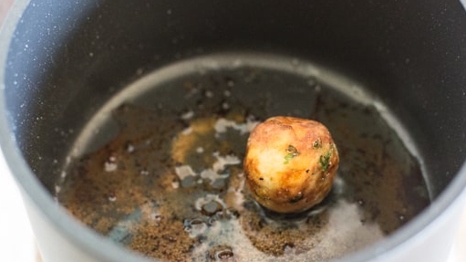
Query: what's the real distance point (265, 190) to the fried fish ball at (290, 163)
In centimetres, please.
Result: 1.6
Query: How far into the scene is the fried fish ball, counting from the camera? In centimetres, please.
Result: 41.1
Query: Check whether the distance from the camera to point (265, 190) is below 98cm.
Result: Yes.
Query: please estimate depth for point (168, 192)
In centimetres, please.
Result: 44.7
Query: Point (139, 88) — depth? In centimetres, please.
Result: 49.4
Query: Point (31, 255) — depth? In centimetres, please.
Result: 42.2
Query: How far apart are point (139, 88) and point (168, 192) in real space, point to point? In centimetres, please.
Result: 7.2
